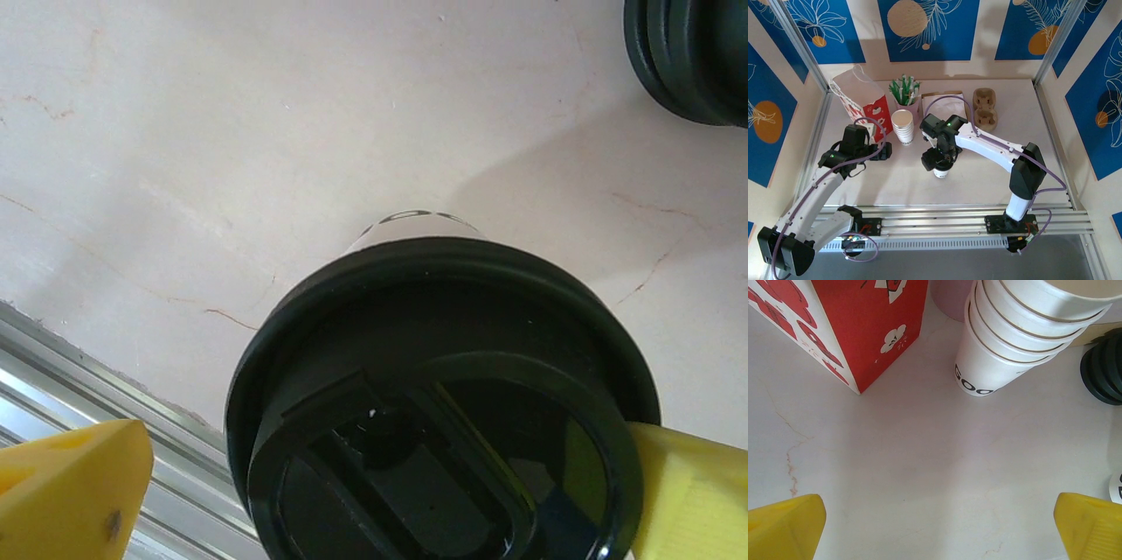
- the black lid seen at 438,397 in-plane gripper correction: right 10 mm, up 22 mm
